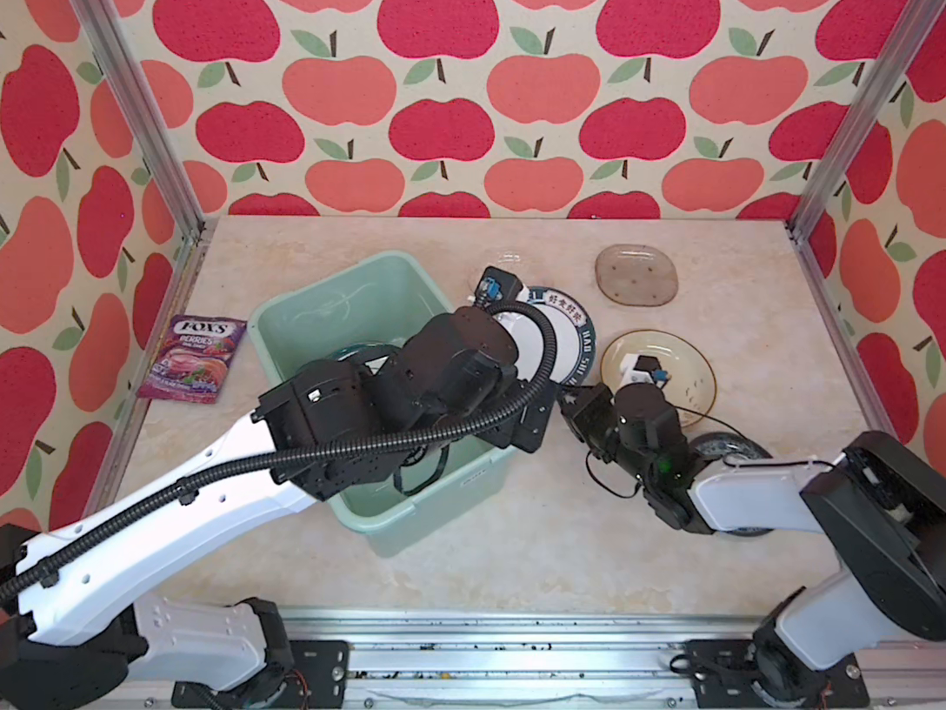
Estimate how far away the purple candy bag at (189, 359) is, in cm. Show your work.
Physical size ≈ 14.4 cm
Edges: (185, 402), (193, 316)
Apparent size = √((193 − 185)² + (402 − 316)²) = 86 px
Focal length ≈ 640 px
Depth = focal length × physical size / apparent size = 640 × 14.4 / 86 = 107.2 cm
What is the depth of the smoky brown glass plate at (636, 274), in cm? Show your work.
Physical size ≈ 15.3 cm
Edges: (595, 274), (677, 274)
Apparent size = 677 − 595 = 82 px
Depth = focal length × physical size / apparent size = 640 × 15.3 / 82 = 119.4 cm
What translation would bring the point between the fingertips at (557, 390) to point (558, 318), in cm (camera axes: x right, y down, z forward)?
0.6, -10.1, 3.0
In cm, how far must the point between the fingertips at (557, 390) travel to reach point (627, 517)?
19.5
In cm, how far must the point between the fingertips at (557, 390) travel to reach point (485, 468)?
22.7
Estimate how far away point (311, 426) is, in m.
0.414
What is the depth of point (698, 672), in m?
0.751
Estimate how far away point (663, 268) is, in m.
1.153
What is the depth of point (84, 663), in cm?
41.1
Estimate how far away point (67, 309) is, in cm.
90.1
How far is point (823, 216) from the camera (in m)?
1.218
